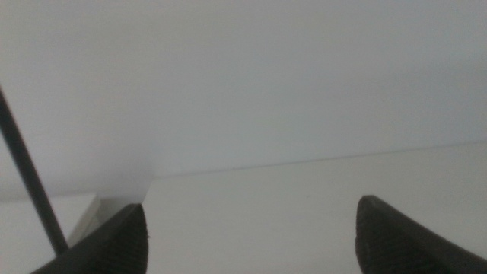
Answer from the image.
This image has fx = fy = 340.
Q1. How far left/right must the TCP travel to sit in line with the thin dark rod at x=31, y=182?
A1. left 26.2 centimeters

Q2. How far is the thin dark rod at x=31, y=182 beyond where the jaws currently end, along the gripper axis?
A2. 27.5 centimeters

